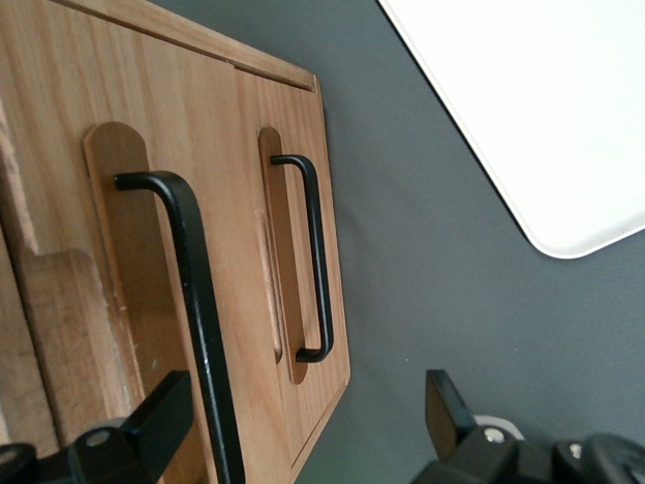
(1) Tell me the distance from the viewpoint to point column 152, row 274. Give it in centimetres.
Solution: Around 18.0 centimetres
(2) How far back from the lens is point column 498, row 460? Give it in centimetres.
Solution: Around 8.6 centimetres
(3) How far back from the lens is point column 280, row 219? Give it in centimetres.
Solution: Around 31.3 centimetres
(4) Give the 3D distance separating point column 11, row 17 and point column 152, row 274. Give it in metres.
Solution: Around 0.105 metres
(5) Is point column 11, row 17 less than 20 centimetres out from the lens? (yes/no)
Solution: Yes
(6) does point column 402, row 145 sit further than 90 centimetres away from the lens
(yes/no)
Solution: No
